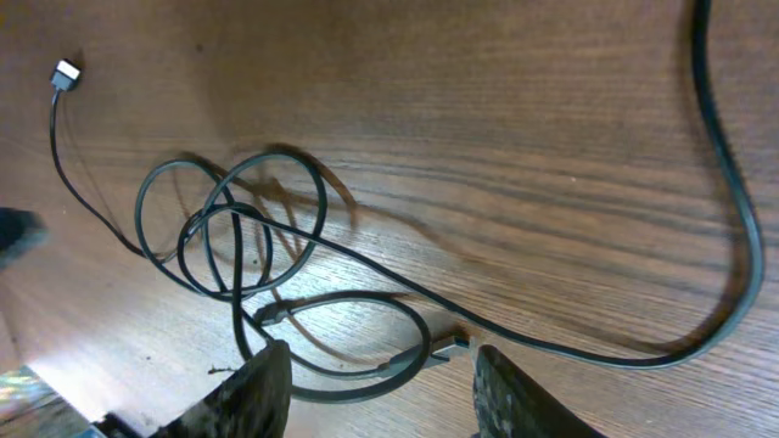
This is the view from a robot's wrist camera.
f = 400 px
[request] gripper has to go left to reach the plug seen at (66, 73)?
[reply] yes
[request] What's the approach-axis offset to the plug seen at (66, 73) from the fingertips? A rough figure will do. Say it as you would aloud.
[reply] two hundred forty-eight millimetres
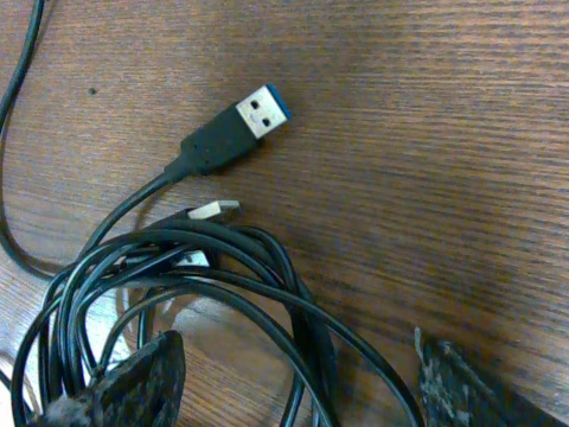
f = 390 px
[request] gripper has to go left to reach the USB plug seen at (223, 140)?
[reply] yes
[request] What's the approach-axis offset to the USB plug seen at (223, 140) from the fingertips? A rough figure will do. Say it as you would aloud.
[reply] forty-nine millimetres
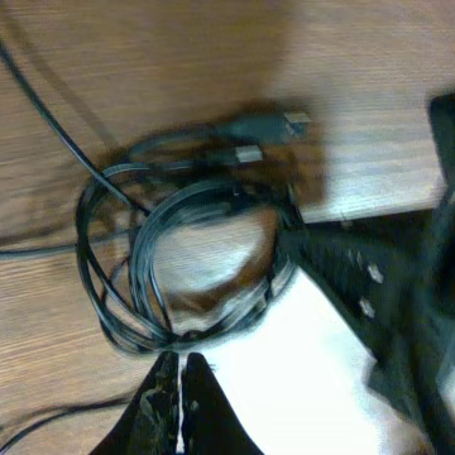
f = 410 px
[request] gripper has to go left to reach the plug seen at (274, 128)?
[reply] no
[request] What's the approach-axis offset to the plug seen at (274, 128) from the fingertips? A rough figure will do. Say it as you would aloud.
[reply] one hundred forty-six millimetres
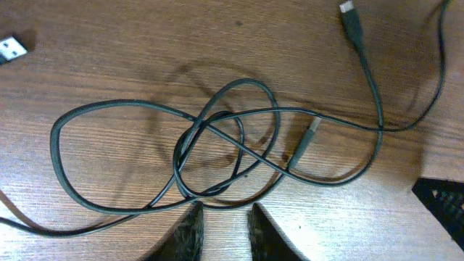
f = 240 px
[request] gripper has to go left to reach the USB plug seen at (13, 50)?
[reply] yes
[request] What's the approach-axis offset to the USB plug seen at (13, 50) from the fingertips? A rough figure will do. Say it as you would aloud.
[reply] eighty-eight millimetres
